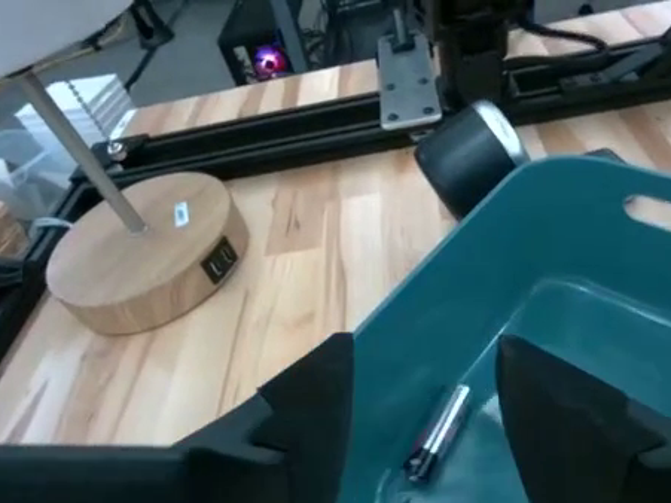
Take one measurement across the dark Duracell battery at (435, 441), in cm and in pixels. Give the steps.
True size ≈ 5.2 cm
Opposite edges: (410, 481), (469, 389)
Size in the image = sqrt((469 - 410)^2 + (481 - 389)^2) = 109 px
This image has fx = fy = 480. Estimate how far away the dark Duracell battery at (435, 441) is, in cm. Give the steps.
Distance = focal length * true size / size in the image = 480 * 5.2 / 109 = 22.9 cm
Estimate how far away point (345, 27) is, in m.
2.510
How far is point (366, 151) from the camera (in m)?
0.409
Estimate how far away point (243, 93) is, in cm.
54.3
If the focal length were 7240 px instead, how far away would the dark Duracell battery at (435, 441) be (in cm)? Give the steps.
Distance = focal length * true size / size in the image = 7240 * 5.2 / 109 = 345.4 cm
